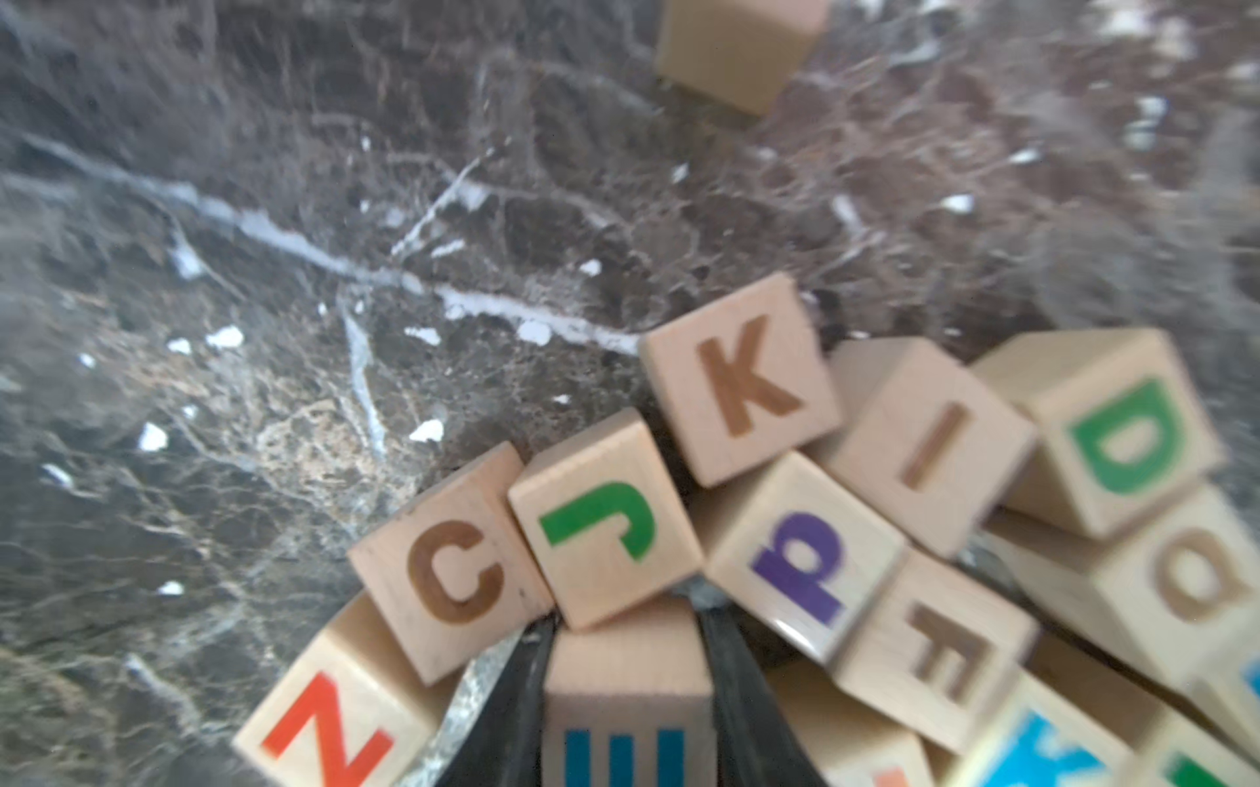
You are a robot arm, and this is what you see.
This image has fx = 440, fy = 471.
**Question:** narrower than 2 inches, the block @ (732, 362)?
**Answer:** yes

